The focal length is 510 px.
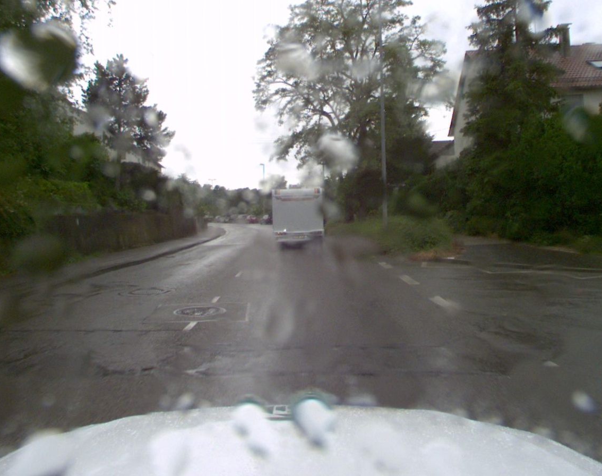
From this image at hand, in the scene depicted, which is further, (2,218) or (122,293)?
(2,218)

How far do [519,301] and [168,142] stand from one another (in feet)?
71.2

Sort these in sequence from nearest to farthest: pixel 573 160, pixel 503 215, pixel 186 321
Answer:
1. pixel 186 321
2. pixel 573 160
3. pixel 503 215

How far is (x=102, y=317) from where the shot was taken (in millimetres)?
7860

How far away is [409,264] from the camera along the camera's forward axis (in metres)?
14.7

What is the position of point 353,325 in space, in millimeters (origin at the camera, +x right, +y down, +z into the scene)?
(680, 1141, 7013)

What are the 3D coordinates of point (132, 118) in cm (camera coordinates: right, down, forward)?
(-942, -658, 2797)

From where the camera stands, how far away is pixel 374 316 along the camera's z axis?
25.5 ft

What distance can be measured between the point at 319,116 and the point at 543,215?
22.2 metres

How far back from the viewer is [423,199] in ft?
105

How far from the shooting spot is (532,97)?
2050 cm

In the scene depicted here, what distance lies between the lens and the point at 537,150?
17.9m

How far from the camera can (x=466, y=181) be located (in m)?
25.6

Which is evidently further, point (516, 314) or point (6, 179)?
point (6, 179)

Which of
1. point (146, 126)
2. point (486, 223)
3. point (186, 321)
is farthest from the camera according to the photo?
point (146, 126)

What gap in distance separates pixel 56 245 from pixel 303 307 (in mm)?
10727

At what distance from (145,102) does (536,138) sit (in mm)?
18849

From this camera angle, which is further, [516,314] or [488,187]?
[488,187]

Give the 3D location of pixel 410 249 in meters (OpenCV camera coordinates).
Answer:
(3.50, 0.35, 17.01)

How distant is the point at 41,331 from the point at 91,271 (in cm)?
707

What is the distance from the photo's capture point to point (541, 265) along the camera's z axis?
45.0ft

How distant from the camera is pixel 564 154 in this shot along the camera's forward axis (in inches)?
680

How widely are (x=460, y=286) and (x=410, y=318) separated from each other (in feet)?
11.6
